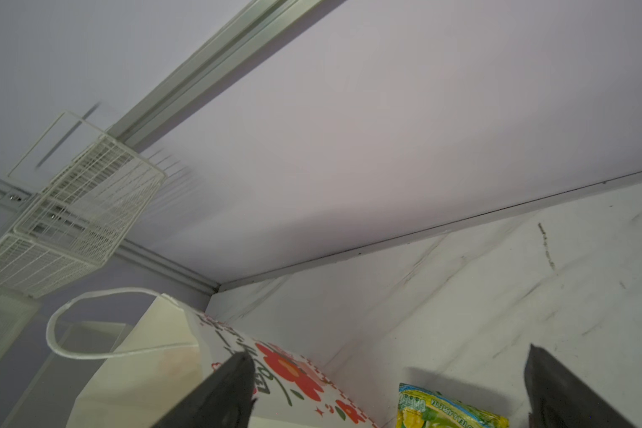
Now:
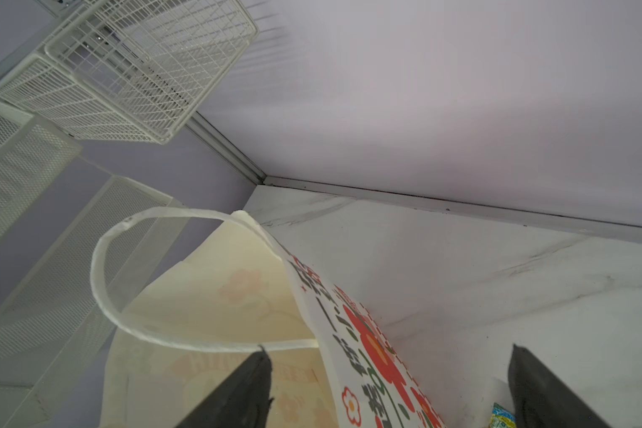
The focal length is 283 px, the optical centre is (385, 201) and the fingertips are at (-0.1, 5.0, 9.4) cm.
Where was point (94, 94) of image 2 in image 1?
[47, 247]
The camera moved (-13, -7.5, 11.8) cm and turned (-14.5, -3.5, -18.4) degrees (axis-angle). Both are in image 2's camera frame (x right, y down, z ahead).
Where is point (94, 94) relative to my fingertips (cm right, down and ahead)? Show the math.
Same point in image 1: (47, 247)
Lens distortion: small, but non-square pixels can throw off triangulation
Depth by eye: about 19.8 cm
Right of the camera: about -20.4 cm
Down from the camera: about -7.0 cm
From the fingertips = (right, down, depth) - fingertips = (-20.4, -7.0, 19.8) - (-0.1, 5.0, 9.4) = (-20.3, -12.0, 10.4) cm
Between the fingers? no
